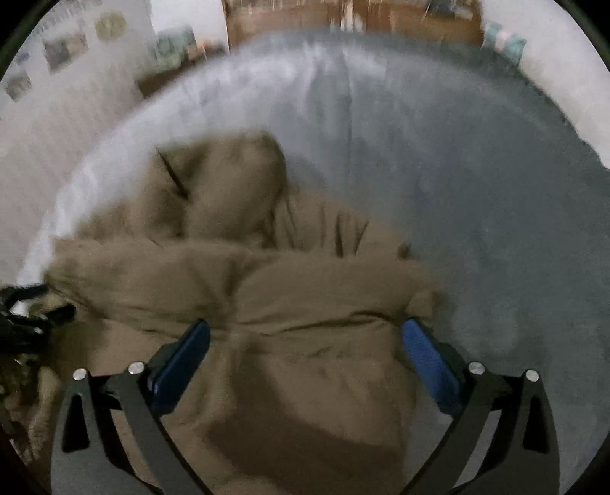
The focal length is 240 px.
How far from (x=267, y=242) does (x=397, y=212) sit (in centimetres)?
13.7

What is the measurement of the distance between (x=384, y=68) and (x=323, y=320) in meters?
0.758

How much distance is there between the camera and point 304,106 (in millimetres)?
397

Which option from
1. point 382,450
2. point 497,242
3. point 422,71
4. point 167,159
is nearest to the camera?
point 382,450

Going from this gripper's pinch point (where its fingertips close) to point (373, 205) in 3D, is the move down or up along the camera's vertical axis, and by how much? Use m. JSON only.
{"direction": "up", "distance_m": 0.087}

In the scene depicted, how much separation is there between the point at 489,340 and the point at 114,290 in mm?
334

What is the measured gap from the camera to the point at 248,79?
578mm

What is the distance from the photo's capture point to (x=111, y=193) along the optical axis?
0.329 metres

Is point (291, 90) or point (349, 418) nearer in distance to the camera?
point (349, 418)

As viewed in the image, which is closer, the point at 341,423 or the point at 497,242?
the point at 341,423

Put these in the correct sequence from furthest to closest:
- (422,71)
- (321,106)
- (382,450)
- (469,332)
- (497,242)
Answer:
1. (422,71)
2. (321,106)
3. (497,242)
4. (469,332)
5. (382,450)

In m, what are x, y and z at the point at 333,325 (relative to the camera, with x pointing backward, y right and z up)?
(-0.168, 0.020, -0.053)

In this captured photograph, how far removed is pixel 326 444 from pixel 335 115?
44.0cm

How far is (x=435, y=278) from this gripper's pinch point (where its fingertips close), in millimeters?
133

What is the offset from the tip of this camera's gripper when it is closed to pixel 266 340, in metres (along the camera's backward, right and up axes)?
(-0.039, -0.031, -0.029)

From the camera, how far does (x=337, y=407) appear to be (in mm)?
130

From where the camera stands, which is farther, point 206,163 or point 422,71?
point 422,71

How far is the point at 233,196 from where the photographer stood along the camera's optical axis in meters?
0.204

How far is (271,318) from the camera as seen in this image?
0.569 ft

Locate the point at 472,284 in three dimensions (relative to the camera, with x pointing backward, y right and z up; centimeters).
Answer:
(-18.1, 15.6, -2.9)

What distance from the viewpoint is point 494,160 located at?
263mm

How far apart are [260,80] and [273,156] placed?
54.4 cm

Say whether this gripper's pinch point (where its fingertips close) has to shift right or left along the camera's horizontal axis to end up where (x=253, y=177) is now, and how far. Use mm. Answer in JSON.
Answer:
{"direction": "left", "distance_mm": 50}

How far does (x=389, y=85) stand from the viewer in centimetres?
44.3

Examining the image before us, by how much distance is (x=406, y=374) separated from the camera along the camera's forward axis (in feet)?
0.464

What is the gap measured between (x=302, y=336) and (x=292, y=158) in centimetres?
23.0

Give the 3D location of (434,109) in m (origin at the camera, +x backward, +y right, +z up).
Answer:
(-0.360, 0.260, 0.294)
